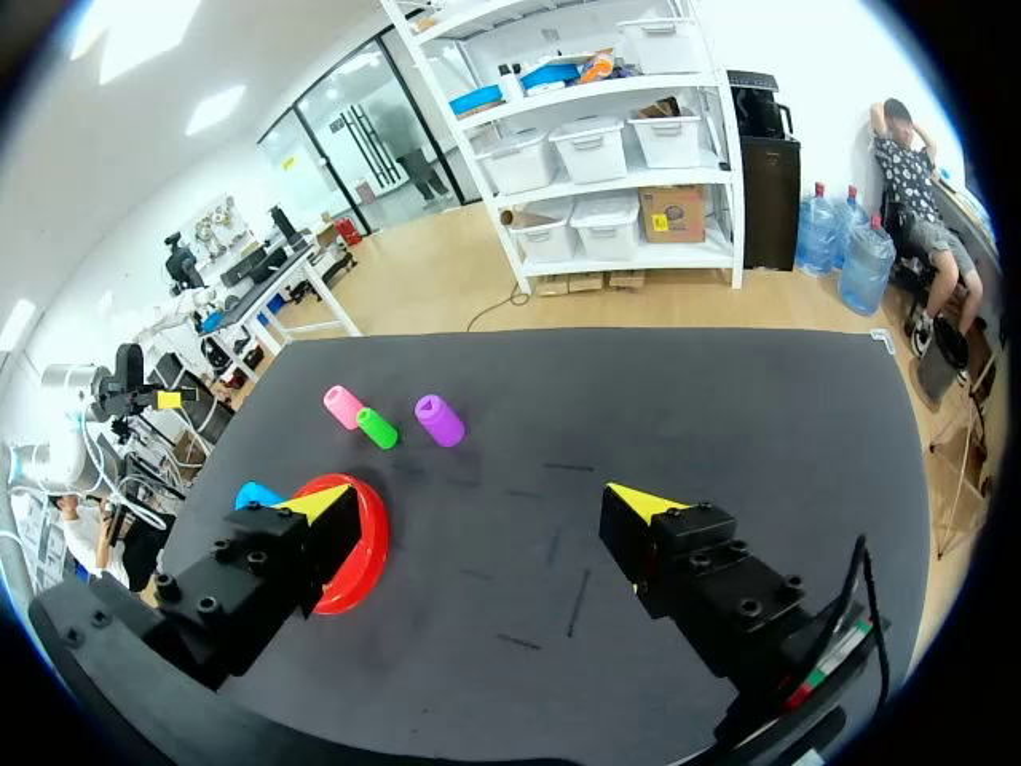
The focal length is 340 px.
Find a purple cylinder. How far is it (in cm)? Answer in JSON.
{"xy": [434, 414], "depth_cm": 33.0}
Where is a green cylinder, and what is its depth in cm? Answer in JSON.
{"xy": [377, 430], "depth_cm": 37.1}
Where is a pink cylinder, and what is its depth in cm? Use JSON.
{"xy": [339, 399], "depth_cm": 41.2}
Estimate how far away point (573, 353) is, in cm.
38.1
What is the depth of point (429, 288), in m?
2.27
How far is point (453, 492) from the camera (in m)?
0.32
